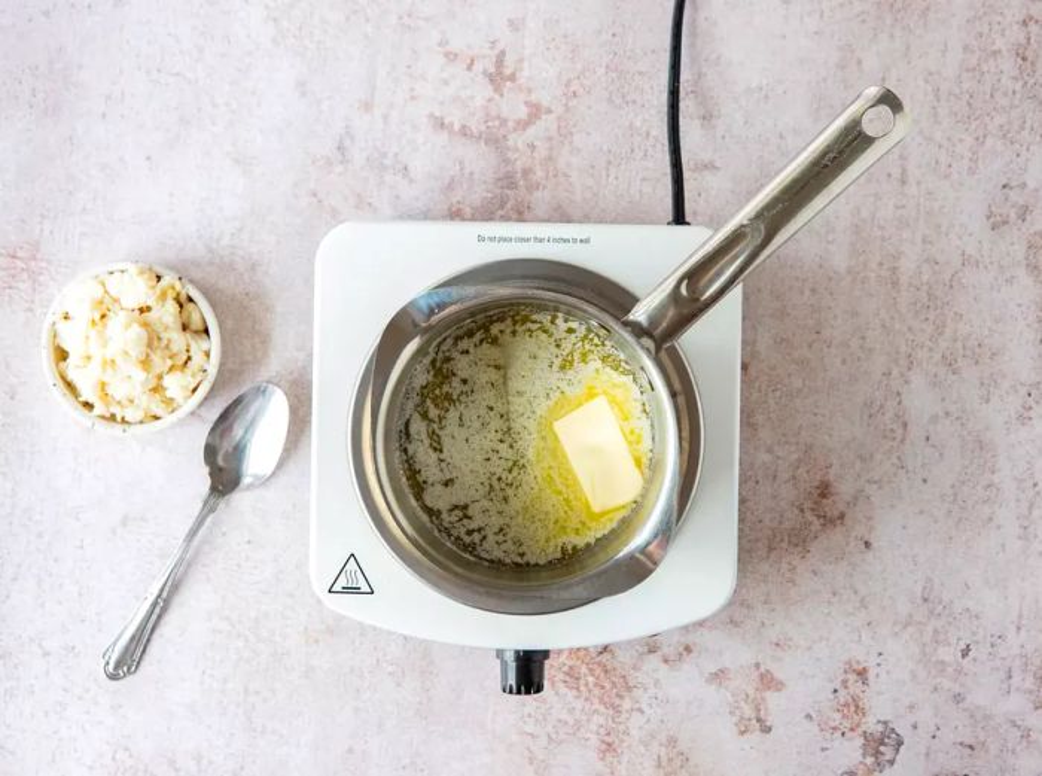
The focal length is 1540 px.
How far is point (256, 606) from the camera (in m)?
0.861
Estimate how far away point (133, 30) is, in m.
0.869
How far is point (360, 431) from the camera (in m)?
0.744
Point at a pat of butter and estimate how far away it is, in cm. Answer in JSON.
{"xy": [599, 455], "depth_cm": 74.2}
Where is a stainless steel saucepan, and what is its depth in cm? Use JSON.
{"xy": [636, 346], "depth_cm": 69.3}
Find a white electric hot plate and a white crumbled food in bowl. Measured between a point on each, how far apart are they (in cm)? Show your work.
White electric hot plate: pixel (338, 365), depth ~ 77.6 cm
White crumbled food in bowl: pixel (131, 344), depth ~ 81.8 cm
Gap in the image plane ~ 11.6 cm
Depth gap = 81.8 - 77.6 = 4.2 cm
Distance = sqrt(gap in the image plane**2 + depth gap**2) = sqrt(11.6**2 + 4.2**2) = 12.3 cm
